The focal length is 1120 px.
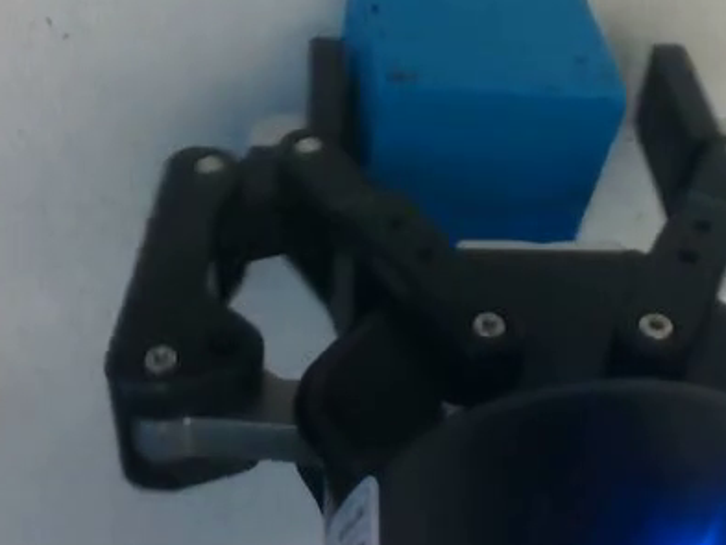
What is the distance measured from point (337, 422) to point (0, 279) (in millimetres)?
189

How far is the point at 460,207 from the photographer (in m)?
0.23

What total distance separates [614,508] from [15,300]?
0.23 m

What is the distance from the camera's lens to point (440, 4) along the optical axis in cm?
23.0

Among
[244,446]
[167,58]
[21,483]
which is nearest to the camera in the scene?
[244,446]

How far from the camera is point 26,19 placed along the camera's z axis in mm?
247

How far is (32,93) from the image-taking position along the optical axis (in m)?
0.26

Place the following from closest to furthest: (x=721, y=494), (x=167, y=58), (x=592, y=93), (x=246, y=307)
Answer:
(x=721, y=494), (x=592, y=93), (x=167, y=58), (x=246, y=307)

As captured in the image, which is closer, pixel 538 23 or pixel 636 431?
pixel 636 431

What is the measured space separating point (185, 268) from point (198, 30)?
10.5cm

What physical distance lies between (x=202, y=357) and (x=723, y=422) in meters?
0.07

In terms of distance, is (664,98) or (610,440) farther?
(664,98)

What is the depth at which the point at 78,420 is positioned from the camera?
346 millimetres

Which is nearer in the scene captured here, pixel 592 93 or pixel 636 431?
pixel 636 431

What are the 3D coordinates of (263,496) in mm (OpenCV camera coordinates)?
(-34, 76, 386)

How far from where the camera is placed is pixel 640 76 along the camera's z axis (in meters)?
0.28

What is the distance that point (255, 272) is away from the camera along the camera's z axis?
31.0 centimetres

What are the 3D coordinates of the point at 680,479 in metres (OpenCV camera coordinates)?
(0.032, 0.021, 0.113)

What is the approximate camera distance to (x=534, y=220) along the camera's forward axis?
23.4 cm

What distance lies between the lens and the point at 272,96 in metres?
0.27

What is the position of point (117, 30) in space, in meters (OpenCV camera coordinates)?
(-0.055, -0.054, 0.251)

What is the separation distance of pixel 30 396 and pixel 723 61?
8.49 inches
